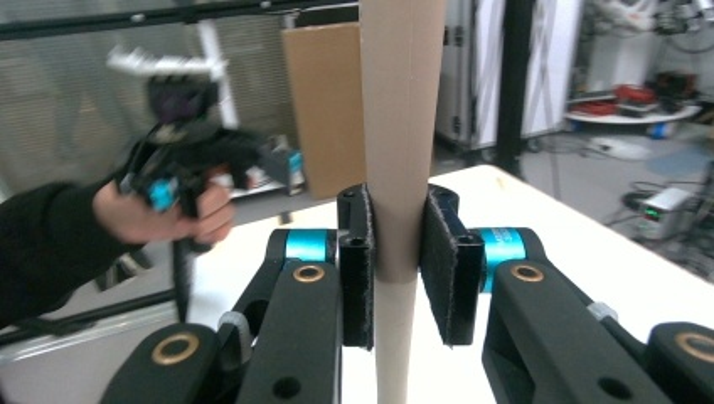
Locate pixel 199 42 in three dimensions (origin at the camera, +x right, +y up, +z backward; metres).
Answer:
(-0.819, 0.827, -1.897)

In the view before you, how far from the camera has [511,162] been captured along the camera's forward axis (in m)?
1.52

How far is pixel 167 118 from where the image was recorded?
0.29 meters

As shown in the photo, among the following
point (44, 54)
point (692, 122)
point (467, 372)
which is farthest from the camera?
point (692, 122)

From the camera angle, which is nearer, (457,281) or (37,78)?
(457,281)

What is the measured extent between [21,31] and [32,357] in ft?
3.71

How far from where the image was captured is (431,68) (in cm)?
7.4

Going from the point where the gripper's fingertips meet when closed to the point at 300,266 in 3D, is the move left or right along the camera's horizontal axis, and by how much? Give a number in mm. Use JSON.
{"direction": "left", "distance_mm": 19}

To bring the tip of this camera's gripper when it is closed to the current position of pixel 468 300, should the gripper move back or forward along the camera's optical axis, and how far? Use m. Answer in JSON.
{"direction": "back", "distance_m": 0.036}

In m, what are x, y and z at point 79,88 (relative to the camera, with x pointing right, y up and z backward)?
(-1.258, 0.515, -1.650)

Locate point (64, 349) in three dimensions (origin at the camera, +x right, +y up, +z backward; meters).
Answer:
(-1.091, -0.553, -1.358)

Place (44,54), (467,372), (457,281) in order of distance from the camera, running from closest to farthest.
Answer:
(457,281) → (467,372) → (44,54)

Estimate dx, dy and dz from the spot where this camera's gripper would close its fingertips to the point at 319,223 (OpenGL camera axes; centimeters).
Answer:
(-7.4, -3.1, -51.9)

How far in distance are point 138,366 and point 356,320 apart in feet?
0.14

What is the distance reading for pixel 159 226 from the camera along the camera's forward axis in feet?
1.12

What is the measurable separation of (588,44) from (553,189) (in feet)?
4.86

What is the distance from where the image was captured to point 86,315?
142.5cm

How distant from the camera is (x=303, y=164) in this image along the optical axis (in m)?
2.04

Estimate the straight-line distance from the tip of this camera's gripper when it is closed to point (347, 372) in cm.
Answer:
29.4

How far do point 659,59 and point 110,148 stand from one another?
3620 millimetres

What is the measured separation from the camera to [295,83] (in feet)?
5.95

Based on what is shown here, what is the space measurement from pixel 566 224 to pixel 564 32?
2.17 metres

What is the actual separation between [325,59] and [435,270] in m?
1.86

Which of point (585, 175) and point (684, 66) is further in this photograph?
point (684, 66)

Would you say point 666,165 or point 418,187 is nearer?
point 418,187

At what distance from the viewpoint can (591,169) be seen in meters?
2.13

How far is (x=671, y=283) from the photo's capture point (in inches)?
16.28
